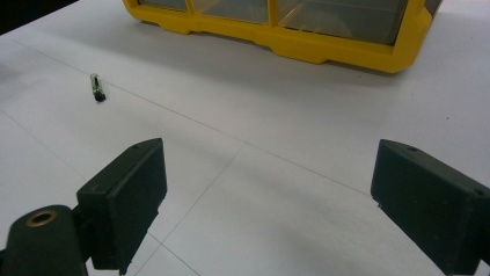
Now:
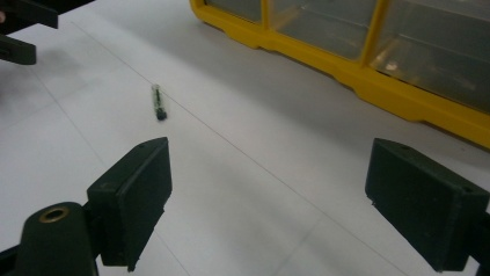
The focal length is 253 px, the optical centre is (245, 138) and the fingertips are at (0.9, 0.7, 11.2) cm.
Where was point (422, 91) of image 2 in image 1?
[324, 35]
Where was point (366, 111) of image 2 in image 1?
[284, 64]
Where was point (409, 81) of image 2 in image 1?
[313, 30]
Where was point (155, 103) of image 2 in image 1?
[94, 88]
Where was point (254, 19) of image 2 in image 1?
[182, 7]
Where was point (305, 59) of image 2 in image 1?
[229, 33]
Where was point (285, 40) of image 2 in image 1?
[209, 18]
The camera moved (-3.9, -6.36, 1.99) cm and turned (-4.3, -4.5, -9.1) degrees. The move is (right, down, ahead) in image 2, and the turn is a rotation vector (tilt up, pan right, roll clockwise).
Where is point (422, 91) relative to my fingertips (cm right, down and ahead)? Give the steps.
Same point in image 1: (324, 35)
Lens distortion: small
Corrected for the turn = (324, 35) rotated by (4.3, 4.5, 9.1) degrees = (367, 25)
Parallax in y = 25 − 91 = -66 px
Pixels from centre = 25 − 138 = -113 px
Depth = (focal length × move down − pixels from centre × move ahead) ÷ parallax = (253 × (-6.36) − (-113) × 1.99) ÷ (-66) = (-1609.08 − (-224.87)) ÷ (-66) = -1384.21 ÷ (-66) = 21.0 cm
Right of the camera ≈ 14.9 cm
Down from the camera ≈ -4.0 cm
From the fingertips = (right, down, depth) − fingertips = (14.9, -4.0, 21.0) − (0.9, 0.7, 11.2) = (14.0, -4.7, 9.8) cm
If I closed now, would that point be between the fingertips? no
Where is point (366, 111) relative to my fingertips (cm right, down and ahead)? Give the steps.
Same point in image 1: (284, 64)
Lens distortion: small
Corrected for the turn = (284, 64) rotated by (4.3, 4.5, 9.1) degrees = (319, 51)
Parallax in y = 51 − 111 = -60 px
Pixels from centre = 51 − 138 = -87 px
Depth = (focal length × move down − pixels from centre × move ahead) ÷ parallax = (253 × (-6.36) − (-87) × 1.99) ÷ (-60) = (-1609.08 − (-173.13)) ÷ (-60) = -1435.95 ÷ (-60) = 23.9 cm
Right of the camera = (x − centre x) × depth ÷ focal length = (366 − 245) × 23.9 ÷ 253 = 11.4 cm
Down from the camera = (y − centre y) × depth ÷ focal length = (111 − 138) × 23.9 ÷ 253 = -2.6 cm
From the fingertips = (right, down, depth) − fingertips = (11.4, -2.6, 23.9) − (0.9, 0.7, 11.2) = (10.5, -3.3, 12.7) cm
If I closed now, would that point be between the fingertips? no
